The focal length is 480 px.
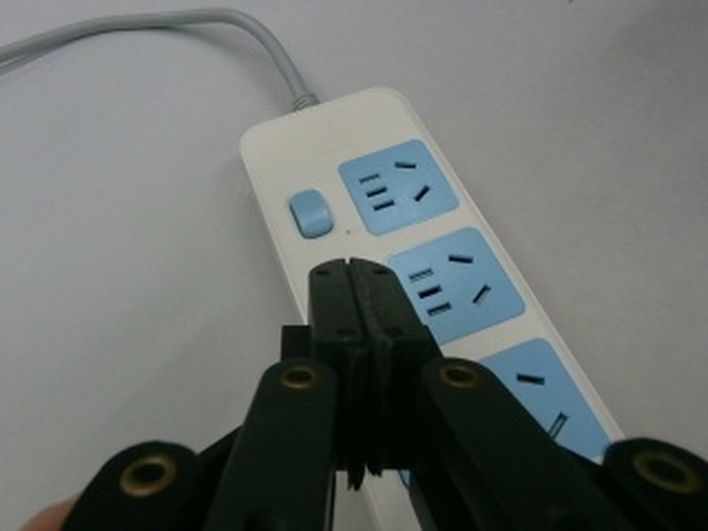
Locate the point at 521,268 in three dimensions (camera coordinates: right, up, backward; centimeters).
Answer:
(6.5, -0.1, -19.4)

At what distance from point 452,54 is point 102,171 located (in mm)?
184

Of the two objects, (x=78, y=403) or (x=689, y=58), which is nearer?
(x=78, y=403)

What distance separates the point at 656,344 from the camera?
0.180m

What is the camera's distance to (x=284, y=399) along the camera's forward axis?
0.202 ft

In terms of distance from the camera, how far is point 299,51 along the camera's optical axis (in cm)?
25.5

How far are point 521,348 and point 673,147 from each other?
0.139 m

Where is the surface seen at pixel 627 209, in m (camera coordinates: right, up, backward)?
(0.111, 0.023, -0.207)

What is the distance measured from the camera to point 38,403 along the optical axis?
6.54 inches

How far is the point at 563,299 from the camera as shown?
18.8 centimetres

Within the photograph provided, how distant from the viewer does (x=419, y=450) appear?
69 mm

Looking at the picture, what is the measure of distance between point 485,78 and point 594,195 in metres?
0.080

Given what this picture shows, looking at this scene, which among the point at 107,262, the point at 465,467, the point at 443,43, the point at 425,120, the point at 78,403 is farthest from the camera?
the point at 443,43

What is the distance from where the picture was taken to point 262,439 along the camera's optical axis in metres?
0.055

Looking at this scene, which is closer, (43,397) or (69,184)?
(43,397)

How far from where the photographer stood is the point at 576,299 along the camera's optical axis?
0.188m

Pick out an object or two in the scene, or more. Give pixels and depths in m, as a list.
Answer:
- small blue switch (313, 215): 0.169 m

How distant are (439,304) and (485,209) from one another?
6.9 cm
